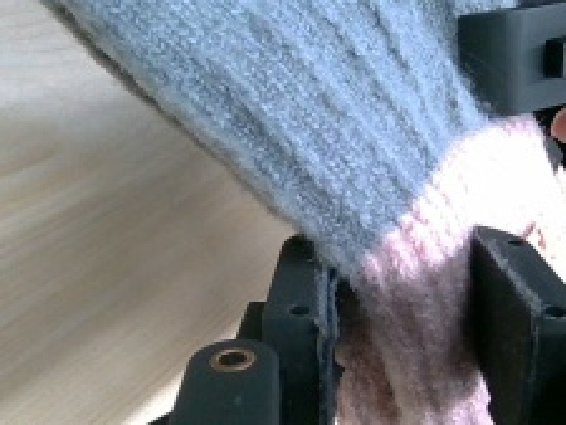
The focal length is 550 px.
Of the spot at pixel (13, 194) and the spot at pixel (516, 94), the one nearer the lens is the spot at pixel (516, 94).
The distance from the spot at pixel (225, 106) to the spot at pixel (516, 94) is 7.7 centimeters.
From where the picture was taken, the spot at pixel (376, 242) is about 8.8 centimeters away.
